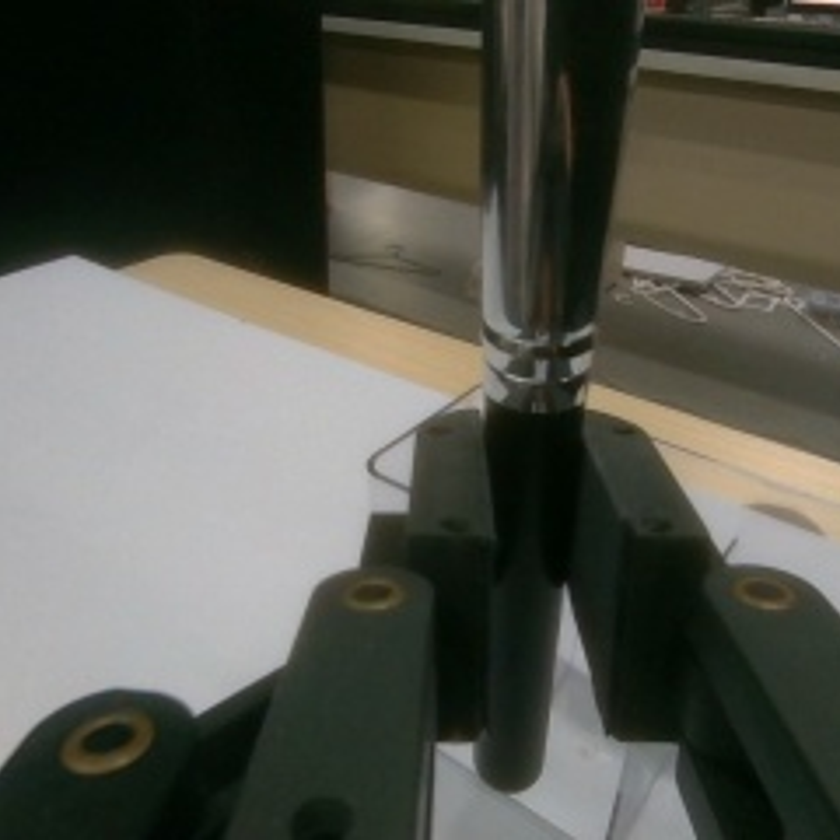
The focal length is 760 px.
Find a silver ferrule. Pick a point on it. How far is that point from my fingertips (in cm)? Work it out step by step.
Where the fingertips would meet: pixel (514, 464), depth ≈ 11.2 cm
Silver ferrule: pixel (561, 47), depth ≈ 5.7 cm
Ahead = object depth − fingertip depth = 5.7 − 11.2 = -5.5 cm
Right of the fingertips ≈ -0.1 cm
Down from the fingertips ≈ -3.5 cm
Straight-line distance = √(ahead² + right² + down²) = √((-5.5)² + (-0.1)² + (-3.5)²) = 6.5 cm
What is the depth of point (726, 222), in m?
1.489
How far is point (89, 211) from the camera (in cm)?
105.3
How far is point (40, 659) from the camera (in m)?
0.267
